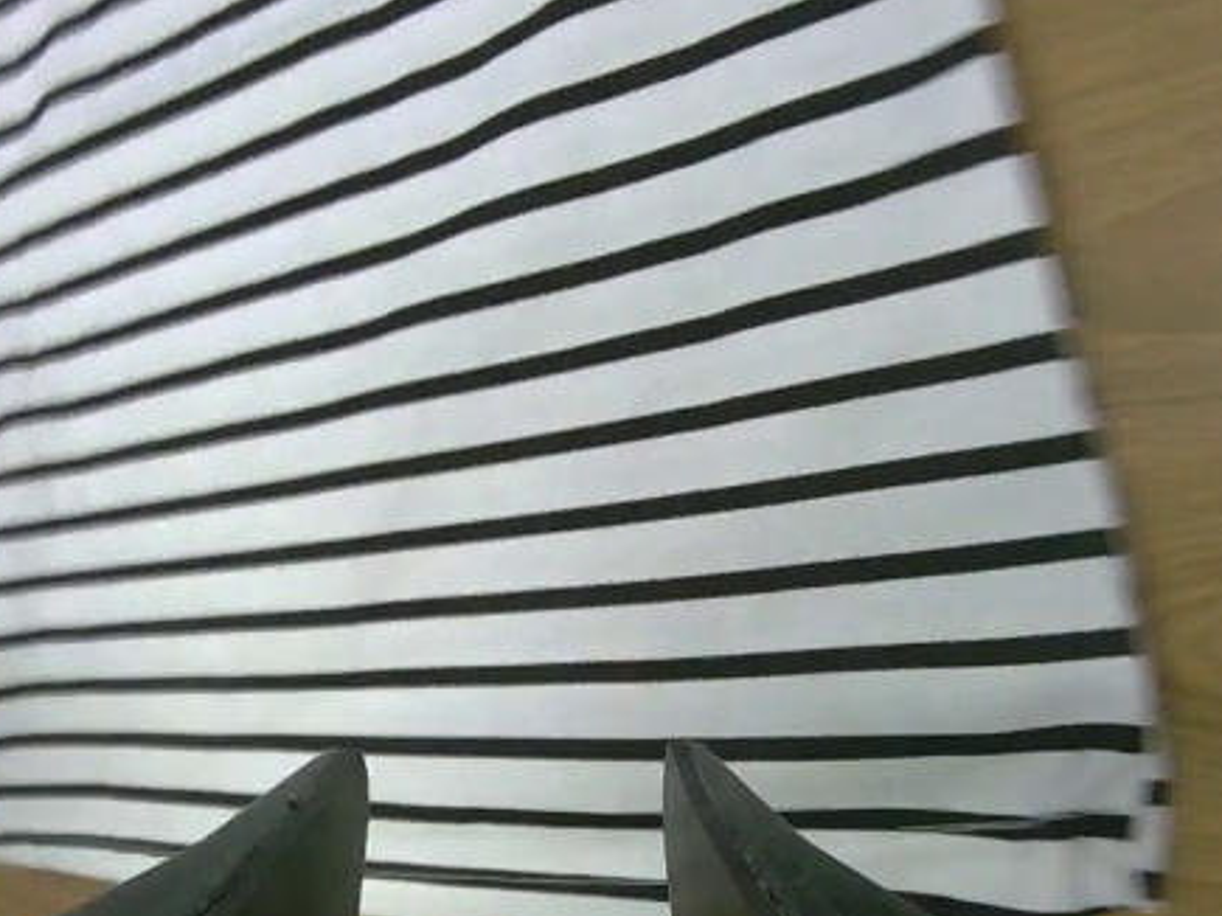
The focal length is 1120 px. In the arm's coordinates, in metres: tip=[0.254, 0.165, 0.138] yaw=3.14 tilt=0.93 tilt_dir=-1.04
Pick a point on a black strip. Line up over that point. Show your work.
Black strip: at (911, 74)
Where the gripper would land: (819, 666)
Gap right in the image: about 0.019 m
Gap up in the image: about 0.117 m
Image right, in the arm's axes = (cos(yaw), sin(yaw)) = (cos(3.14), sin(3.14)) = (-1.000, 0.002)
Image up, in the arm's axes = (-sin(yaw), cos(yaw)) = (-0.002, -1.000)
Move = gap right * image right + gap up * image up = 0.019 * (-1.000, 0.002) + 0.117 * (-0.002, -1.000) = (-0.019, -0.117) m
New position = tip + move = (0.254, 0.165) + (-0.019, -0.117) = (0.235, 0.048) m
Distance to move = sqrt((-0.019)^2 + (-0.117)^2) = 0.119 m
Lined up to begin with (within 0.02 m)? 0.119 >= 0.02, so no
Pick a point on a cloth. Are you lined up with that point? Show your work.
Cloth: at (493, 369)
Where the gripper would land: (819, 666)
Gap right in the image: about -0.083 m
Gap up in the image: about 0.069 m
Image right, in the arm's axes = (cos(yaw), sin(yaw)) = (cos(3.14), sin(3.14)) = (-1.000, 0.002)
Image up, in the arm's axes = (-sin(yaw), cos(yaw)) = (-0.002, -1.000)
Move = gap right * image right + gap up * image up = -0.083 * (-1.000, 0.002) + 0.069 * (-0.002, -1.000) = (0.083, -0.069) m
New position = tip + move = (0.254, 0.165) + (0.083, -0.069) = (0.337, 0.096) m
Distance to move = sqrt(0.083^2 + (-0.069)^2) = 0.108 m
Lined up (within 0.02 m)? 0.108 >= 0.02, so no
